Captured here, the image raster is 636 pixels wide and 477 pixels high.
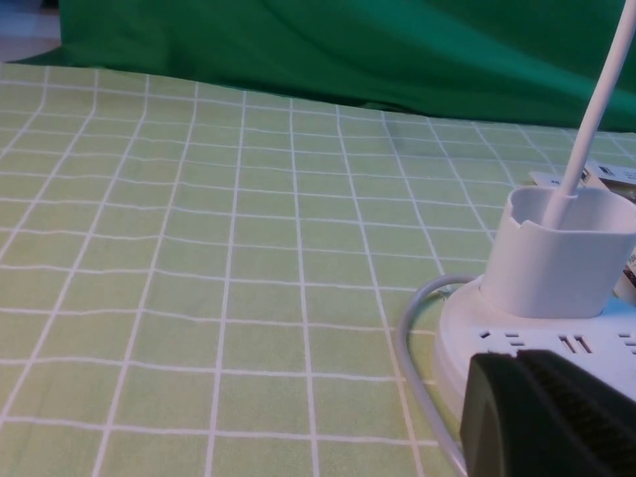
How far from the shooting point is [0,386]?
0.30 m

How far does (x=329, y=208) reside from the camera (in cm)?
47.4

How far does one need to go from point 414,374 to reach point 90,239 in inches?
9.38

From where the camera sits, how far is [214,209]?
45.6 cm

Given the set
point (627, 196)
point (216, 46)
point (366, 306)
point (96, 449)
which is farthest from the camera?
point (216, 46)

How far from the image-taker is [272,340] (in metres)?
0.34

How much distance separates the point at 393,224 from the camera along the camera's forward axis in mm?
464

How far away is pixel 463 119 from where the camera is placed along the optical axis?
2.125ft

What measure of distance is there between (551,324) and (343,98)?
384 mm

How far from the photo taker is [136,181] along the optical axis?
0.48m

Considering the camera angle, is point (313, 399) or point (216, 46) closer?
point (313, 399)

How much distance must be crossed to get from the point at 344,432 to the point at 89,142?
0.37 metres

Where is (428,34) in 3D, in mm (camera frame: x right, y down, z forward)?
(110, -204, 611)

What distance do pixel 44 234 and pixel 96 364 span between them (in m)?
0.14

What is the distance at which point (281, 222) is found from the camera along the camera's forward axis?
45.1 centimetres

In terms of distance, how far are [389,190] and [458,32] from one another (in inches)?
8.53

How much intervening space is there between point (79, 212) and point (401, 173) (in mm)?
271

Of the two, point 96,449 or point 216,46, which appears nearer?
point 96,449

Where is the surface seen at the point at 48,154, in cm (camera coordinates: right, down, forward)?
(-23.0, -7.2, 50.2)

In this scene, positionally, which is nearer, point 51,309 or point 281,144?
point 51,309

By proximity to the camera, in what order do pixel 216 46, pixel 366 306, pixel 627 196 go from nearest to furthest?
pixel 366 306
pixel 627 196
pixel 216 46

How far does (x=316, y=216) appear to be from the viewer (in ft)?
1.52

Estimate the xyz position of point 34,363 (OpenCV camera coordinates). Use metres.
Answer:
(-0.151, 0.067, 0.312)
